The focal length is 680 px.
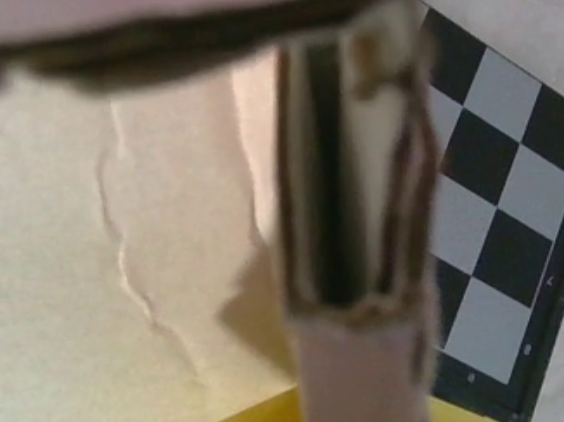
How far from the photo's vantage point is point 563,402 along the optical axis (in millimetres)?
396

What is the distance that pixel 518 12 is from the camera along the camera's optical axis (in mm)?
419

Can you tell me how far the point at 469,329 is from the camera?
0.337m

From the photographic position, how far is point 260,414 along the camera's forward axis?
0.083 metres

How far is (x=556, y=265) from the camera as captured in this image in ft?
1.171

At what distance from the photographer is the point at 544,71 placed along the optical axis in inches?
16.51

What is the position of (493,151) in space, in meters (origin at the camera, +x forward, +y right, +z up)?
(0.353, 0.113, 0.032)

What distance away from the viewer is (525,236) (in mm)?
353

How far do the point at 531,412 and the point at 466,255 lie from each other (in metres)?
0.086

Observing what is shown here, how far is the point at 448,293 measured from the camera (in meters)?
0.336

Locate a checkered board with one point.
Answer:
(500,223)

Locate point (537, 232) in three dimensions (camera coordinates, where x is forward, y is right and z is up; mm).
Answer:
(356, 137, -12)
